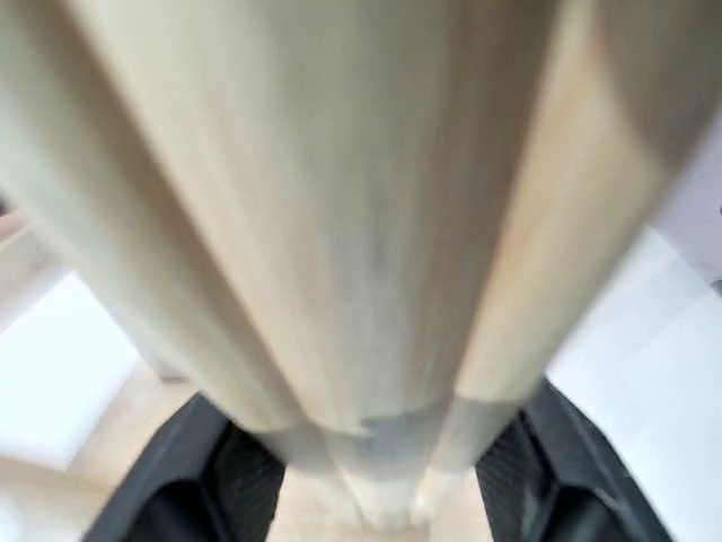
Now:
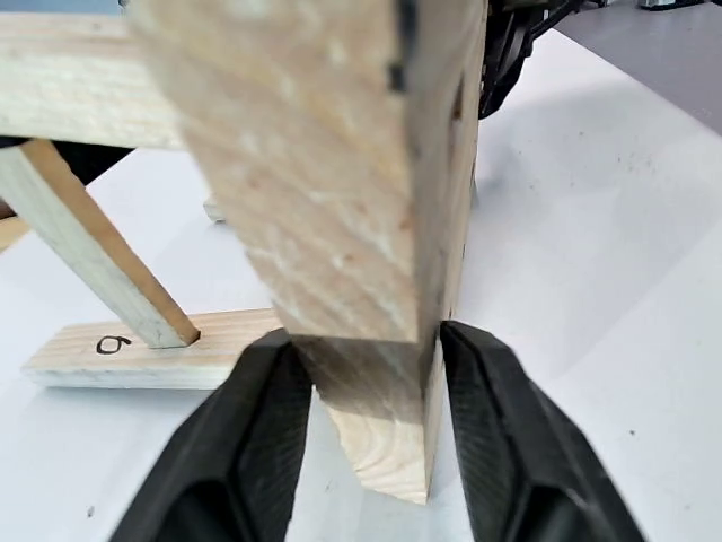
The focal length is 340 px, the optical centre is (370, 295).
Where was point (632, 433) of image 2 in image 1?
hidden
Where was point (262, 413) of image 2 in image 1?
on the gripper
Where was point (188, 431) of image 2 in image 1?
on the gripper
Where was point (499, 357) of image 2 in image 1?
on the gripper
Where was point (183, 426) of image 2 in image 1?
on the gripper
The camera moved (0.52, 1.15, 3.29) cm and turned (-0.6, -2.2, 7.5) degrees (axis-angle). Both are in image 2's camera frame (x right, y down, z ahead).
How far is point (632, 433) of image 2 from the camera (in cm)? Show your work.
Match in image 1: hidden, so can't triangulate
Estimated depth ≈ 12.6 cm
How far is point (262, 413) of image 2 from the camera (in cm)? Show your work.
Match in image 1: it moves with the camera, so can't triangulate
Estimated depth ≈ 6.3 cm
